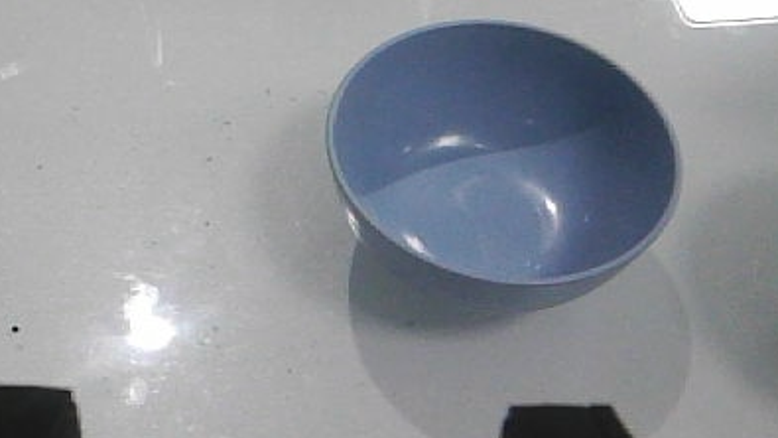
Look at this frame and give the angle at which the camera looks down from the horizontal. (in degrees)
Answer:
52°
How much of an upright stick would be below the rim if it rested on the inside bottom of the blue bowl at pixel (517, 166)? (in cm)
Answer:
5.3 cm
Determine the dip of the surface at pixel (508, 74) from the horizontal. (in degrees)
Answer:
65°
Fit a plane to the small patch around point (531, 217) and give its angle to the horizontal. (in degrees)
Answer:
2°
